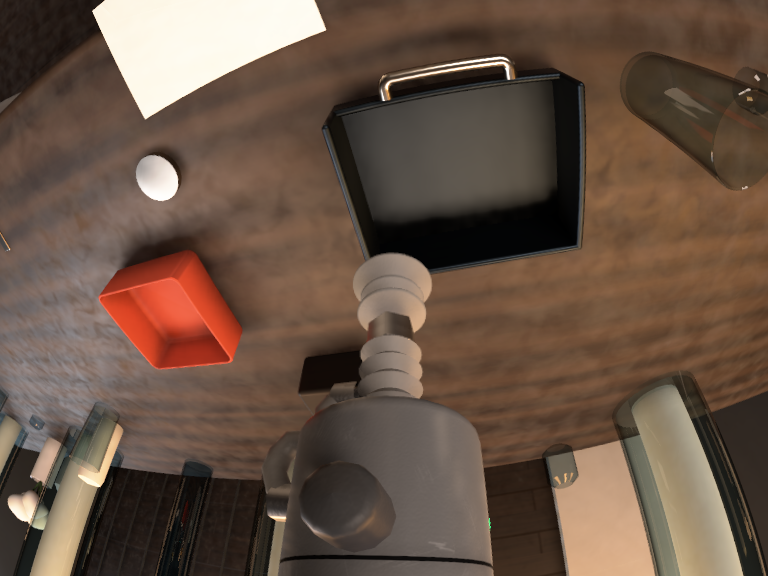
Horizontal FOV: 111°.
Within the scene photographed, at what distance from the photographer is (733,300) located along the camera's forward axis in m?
0.410

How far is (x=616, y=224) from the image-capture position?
0.348 metres

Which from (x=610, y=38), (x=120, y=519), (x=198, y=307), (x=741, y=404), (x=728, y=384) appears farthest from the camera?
(x=120, y=519)

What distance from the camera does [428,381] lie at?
1.690 feet

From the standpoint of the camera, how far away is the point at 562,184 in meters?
0.302

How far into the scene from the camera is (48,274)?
0.410 metres

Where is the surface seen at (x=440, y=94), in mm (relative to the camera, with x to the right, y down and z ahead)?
(41, -139, 259)

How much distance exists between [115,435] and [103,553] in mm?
2246

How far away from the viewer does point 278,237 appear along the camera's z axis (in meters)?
0.372

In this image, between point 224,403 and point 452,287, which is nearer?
point 452,287

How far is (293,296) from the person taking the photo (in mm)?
422

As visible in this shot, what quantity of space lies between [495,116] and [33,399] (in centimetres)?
110.2

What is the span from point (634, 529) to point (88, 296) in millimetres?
2151

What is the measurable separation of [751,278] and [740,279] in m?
0.026

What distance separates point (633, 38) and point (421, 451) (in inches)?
13.63

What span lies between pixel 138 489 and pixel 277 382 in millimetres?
2597

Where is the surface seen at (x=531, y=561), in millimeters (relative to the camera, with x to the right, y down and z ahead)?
(711, 1318, 1496)

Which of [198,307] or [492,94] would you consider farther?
[198,307]

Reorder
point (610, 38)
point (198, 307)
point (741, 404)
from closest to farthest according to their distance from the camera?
point (610, 38) → point (198, 307) → point (741, 404)

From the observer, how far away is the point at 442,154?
0.306 m

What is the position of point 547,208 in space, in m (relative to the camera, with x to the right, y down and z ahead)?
(0.149, -0.072, 0.334)

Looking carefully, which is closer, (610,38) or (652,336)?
(610,38)

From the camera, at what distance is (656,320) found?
436mm
